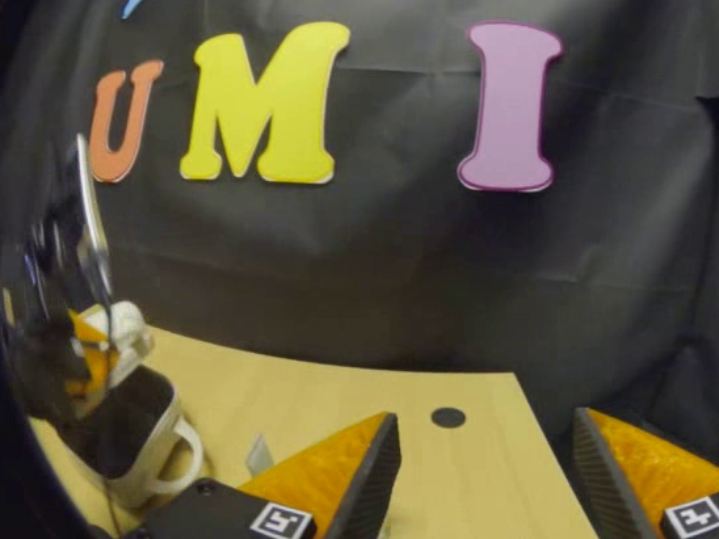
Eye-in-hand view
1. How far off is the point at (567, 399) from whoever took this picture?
0.794 m from the camera.
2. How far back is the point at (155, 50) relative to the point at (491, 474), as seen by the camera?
0.212 m.
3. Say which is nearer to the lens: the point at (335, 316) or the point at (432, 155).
The point at (432, 155).
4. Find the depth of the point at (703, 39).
The point at (703, 39) sits about 0.548 m away.
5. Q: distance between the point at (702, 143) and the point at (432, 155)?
approx 0.548 m
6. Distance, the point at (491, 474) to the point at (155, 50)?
Just about 1.074 m.
